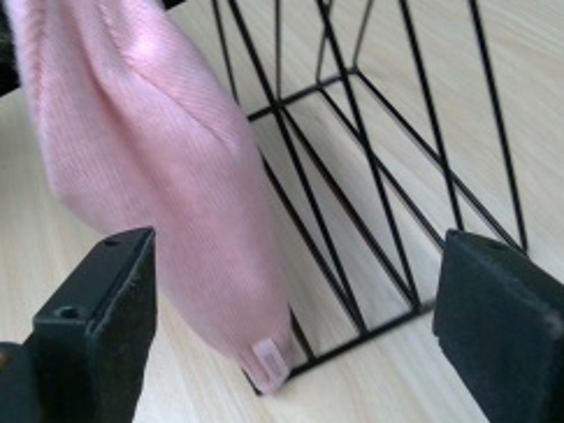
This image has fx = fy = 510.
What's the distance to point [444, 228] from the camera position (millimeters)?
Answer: about 297 mm
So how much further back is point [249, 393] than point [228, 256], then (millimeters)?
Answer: about 74 mm
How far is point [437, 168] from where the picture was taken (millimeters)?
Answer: about 322 mm
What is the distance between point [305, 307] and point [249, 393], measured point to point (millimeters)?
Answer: about 56 mm
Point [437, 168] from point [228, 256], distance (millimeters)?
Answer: about 183 mm
